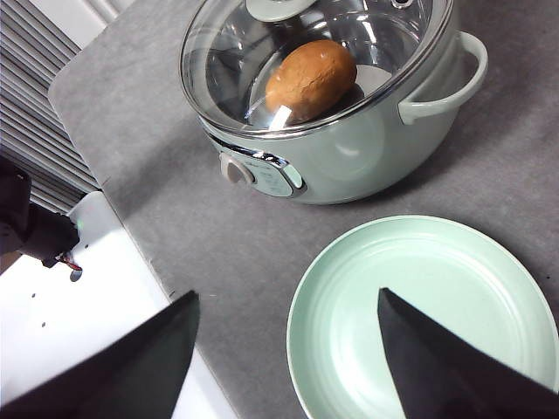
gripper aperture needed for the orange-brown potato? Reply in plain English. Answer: The orange-brown potato measures 0.075 metres across.
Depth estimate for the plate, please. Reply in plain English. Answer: From the look of it, the plate is 0.332 metres from the camera.
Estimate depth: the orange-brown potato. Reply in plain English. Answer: In camera coordinates, the orange-brown potato has a depth of 0.358 metres.
